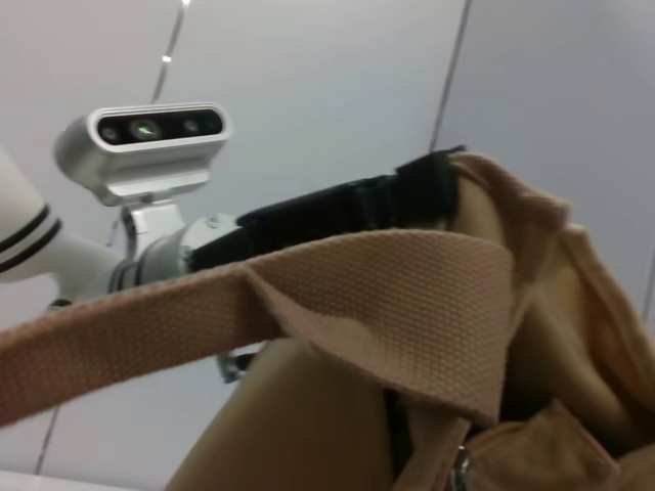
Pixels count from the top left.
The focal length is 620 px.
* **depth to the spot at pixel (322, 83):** 85.5cm
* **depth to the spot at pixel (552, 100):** 73.9cm
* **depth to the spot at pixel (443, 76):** 93.0cm
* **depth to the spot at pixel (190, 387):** 78.7cm
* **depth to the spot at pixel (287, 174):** 83.7cm
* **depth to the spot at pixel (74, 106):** 73.3cm
